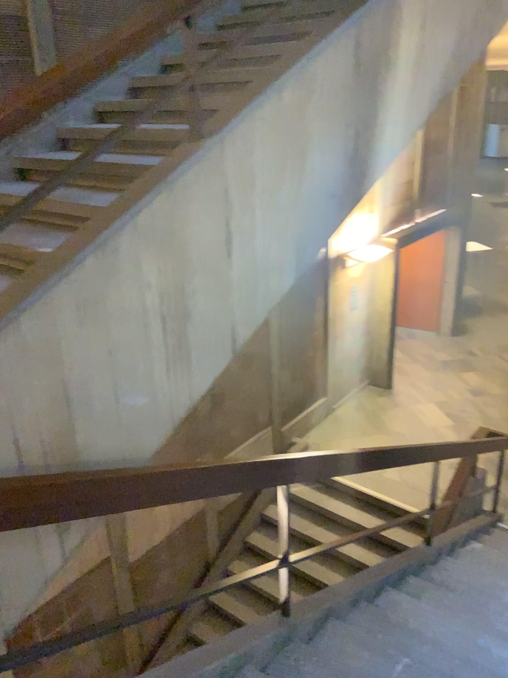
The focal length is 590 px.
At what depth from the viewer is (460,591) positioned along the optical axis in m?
3.81

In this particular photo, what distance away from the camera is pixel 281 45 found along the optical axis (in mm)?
3937

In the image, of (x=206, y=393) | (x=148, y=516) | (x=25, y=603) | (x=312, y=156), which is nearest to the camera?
(x=25, y=603)

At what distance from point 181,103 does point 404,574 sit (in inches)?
126

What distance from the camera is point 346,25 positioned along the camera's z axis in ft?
8.16

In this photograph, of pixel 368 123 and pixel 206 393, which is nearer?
pixel 206 393

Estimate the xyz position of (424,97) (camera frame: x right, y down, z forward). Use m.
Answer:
(0.94, -1.33, 3.24)

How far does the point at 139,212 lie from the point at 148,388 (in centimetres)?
58

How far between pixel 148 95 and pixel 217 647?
3081mm

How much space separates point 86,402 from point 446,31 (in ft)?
9.02

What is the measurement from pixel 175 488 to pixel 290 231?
44.6 inches

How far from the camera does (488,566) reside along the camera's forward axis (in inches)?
174

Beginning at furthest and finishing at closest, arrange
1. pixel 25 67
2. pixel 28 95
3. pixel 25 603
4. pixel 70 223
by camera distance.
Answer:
1. pixel 25 67
2. pixel 70 223
3. pixel 25 603
4. pixel 28 95

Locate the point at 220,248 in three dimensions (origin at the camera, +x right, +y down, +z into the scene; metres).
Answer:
(-0.12, -0.32, 2.11)

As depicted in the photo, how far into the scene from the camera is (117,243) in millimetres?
1727

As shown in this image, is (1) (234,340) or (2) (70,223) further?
(2) (70,223)

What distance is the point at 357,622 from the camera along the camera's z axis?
9.81 ft

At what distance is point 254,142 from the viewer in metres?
2.09

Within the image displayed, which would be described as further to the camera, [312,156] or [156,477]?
[312,156]

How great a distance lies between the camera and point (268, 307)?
8.01 feet

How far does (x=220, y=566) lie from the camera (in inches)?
90.2

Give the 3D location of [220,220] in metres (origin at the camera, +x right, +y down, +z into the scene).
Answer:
(-0.12, -0.41, 2.07)

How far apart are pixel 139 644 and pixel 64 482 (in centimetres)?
89
